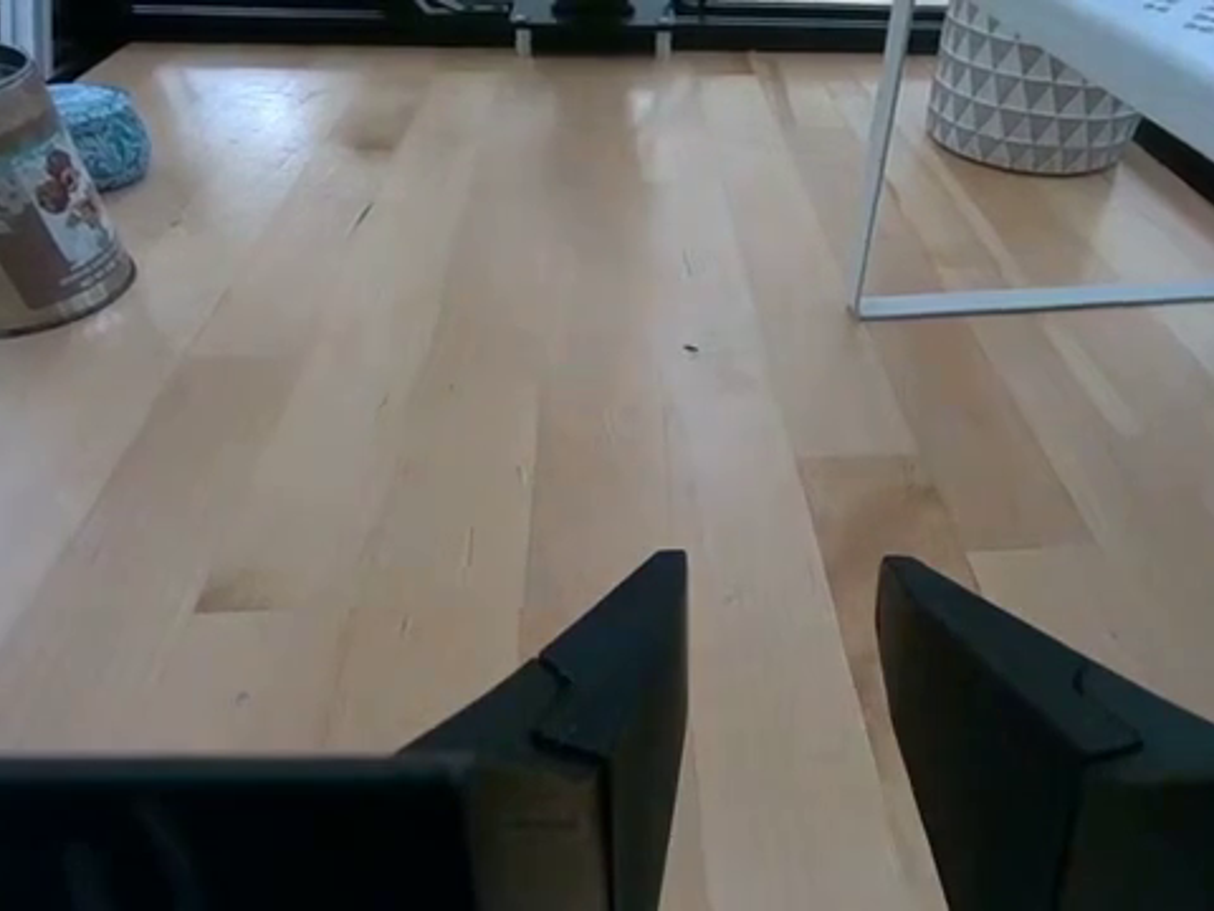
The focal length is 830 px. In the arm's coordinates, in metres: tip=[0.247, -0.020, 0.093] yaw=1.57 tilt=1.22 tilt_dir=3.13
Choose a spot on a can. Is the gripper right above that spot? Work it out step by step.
Can: pixel (18, 256)
Going straight down, the gripper lands: below the picture
Error right in the picture ≈ -0.275 m
Error up in the picture ≈ 0.216 m
Picture right, in the arm's axes = (cos(yaw), sin(yaw)) = (cos(1.57), sin(1.57)) = (0.001, 1.000)
Picture up, in the arm's axes = (-sin(yaw), cos(yaw)) = (-1.000, 0.001)
Move = error right × picture right + error up × picture up = -0.275 × (0.001, 1.000) + 0.216 × (-1.000, 0.001) = (-0.216, -0.275) m
New position = tip + move = (0.247, -0.020) + (-0.216, -0.275) = (0.031, -0.295) m
Distance to move = √((-0.216)² + (-0.275)²) = 0.350 m
Lined up (within 0.02 m)? 0.350 ≥ 0.02, so no
